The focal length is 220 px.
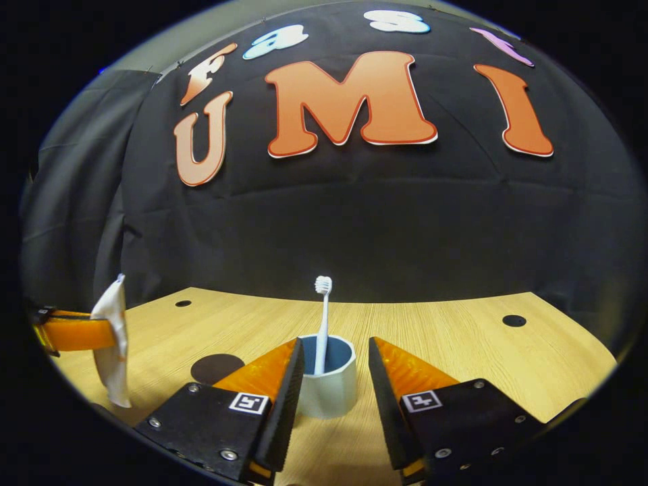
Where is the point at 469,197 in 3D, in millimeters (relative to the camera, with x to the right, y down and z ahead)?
(284, -105, 346)

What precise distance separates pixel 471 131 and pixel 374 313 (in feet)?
1.581

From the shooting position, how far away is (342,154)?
39.7 centimetres

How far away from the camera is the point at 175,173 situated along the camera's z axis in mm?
529

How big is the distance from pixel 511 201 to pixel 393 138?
28.7 centimetres

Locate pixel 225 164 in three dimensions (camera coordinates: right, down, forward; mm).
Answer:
(-258, -233, 486)

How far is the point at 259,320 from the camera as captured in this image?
0.446 metres

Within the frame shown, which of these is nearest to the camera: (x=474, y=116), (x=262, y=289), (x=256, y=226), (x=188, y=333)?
(x=474, y=116)

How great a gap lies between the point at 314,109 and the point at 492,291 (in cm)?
62.0

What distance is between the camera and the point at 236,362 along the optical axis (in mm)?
281

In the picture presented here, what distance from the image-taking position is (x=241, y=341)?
13.85 inches

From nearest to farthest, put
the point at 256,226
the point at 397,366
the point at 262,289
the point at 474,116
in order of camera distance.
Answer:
the point at 397,366 → the point at 474,116 → the point at 256,226 → the point at 262,289

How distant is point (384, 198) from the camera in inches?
15.93

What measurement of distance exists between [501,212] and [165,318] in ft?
2.774

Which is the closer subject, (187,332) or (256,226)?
(187,332)

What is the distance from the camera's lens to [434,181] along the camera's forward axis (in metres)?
0.360

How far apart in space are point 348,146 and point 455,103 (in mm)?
257

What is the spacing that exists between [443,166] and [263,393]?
446mm

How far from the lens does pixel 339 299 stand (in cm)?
51.8

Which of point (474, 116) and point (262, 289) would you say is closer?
point (474, 116)

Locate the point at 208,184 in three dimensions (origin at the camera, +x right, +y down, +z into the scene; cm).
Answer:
(-32.3, -18.7, 52.4)

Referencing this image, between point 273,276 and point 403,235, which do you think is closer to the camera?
point 403,235

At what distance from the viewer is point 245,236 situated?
54.1 cm
